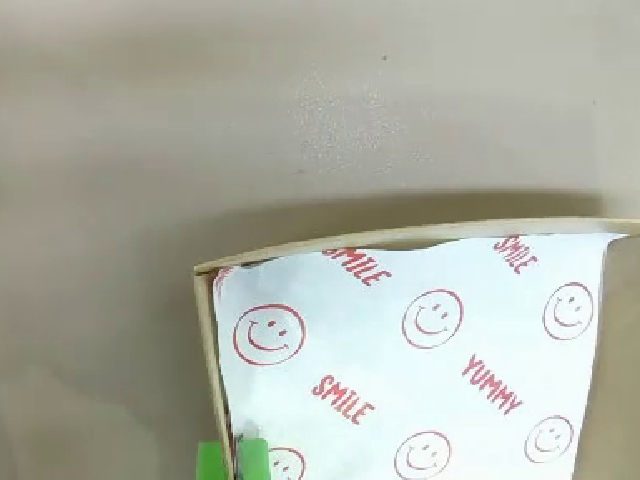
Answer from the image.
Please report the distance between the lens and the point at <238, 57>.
Seen from the camera, the point at <238, 57> lies at a depth of 14.0 cm.
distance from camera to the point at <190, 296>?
The point at <190, 296> lies at roughly 15.1 cm from the camera.
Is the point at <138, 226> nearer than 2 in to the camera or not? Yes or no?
no
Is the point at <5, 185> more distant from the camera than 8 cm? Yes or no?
yes
